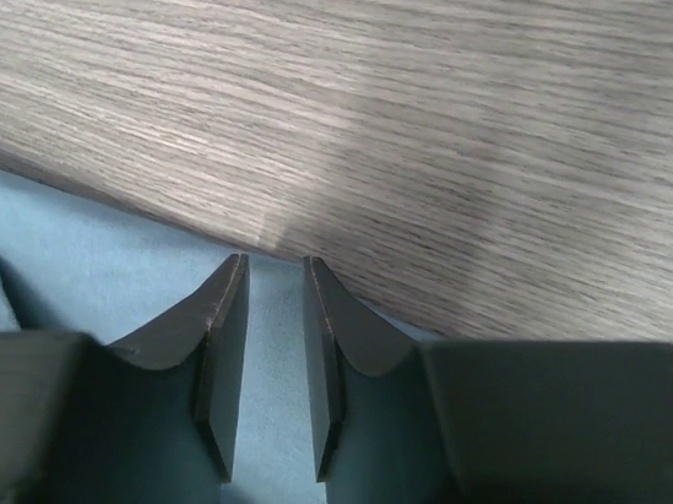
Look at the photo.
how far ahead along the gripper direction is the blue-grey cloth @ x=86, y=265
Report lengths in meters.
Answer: About 0.025 m along the axis.
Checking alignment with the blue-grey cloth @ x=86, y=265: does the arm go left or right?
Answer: Left for the blue-grey cloth @ x=86, y=265.
